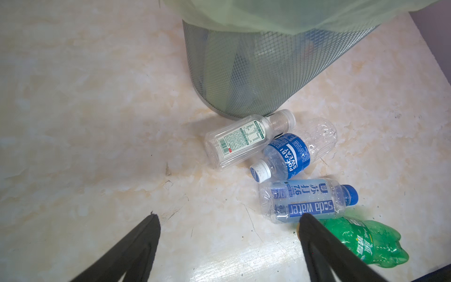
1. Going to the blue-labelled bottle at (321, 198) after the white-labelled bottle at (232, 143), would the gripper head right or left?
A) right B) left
A
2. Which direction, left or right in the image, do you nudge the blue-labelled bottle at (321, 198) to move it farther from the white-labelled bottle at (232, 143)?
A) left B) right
B
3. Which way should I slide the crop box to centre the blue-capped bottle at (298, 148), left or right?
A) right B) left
A
